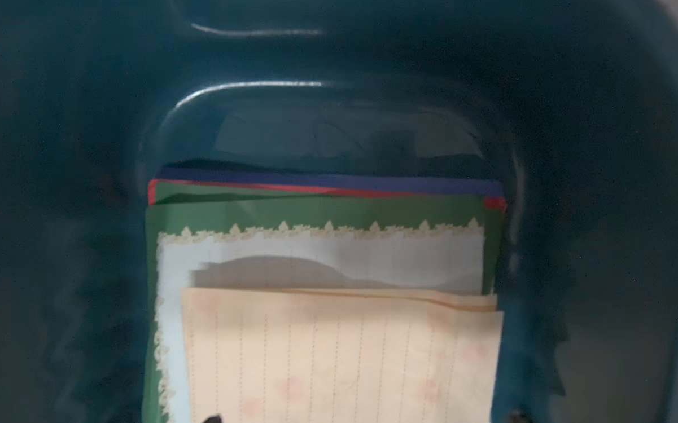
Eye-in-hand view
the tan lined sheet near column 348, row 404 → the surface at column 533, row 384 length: 6.4 cm
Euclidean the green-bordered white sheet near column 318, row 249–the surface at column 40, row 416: 8.7 cm
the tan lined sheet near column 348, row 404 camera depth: 12.4 cm
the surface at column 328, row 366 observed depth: 12.2 cm
